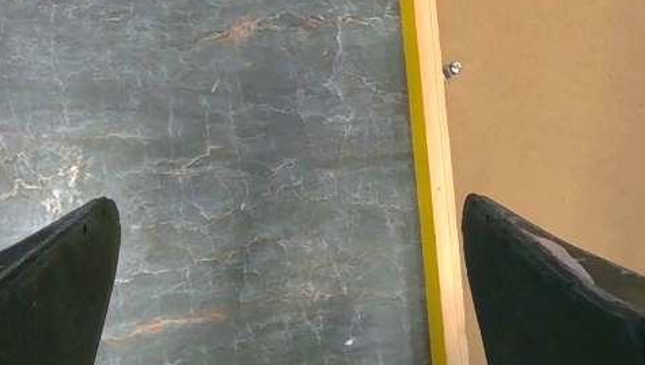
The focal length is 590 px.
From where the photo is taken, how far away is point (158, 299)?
335 mm

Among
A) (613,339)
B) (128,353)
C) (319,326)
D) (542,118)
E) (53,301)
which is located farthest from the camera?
(542,118)

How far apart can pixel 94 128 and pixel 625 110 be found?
0.355 metres

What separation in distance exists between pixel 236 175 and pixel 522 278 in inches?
9.83

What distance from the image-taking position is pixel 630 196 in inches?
16.57

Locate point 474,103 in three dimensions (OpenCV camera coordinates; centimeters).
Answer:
(9.9, -5.2, 38.6)

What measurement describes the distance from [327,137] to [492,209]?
0.760ft

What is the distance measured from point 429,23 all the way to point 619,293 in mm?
296

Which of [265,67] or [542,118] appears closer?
[265,67]

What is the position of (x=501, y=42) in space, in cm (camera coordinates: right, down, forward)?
(11.9, -9.4, 39.0)

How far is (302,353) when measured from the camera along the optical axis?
0.359 metres

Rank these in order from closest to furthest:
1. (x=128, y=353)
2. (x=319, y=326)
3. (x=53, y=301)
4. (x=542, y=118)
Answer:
(x=53, y=301)
(x=128, y=353)
(x=319, y=326)
(x=542, y=118)

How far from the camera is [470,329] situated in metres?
0.388

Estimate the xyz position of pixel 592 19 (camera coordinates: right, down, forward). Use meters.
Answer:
(0.188, -0.114, 0.409)

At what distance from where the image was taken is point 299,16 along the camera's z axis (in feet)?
1.156

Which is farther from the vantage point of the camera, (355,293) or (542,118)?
(542,118)

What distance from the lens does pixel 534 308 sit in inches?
4.22

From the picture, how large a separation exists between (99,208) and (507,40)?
0.326 meters

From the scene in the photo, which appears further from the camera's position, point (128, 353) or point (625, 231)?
point (625, 231)

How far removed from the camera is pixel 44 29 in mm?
313

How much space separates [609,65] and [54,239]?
1.326ft

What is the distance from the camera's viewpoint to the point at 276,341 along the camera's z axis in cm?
35.4

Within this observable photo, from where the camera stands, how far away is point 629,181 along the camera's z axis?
420 mm
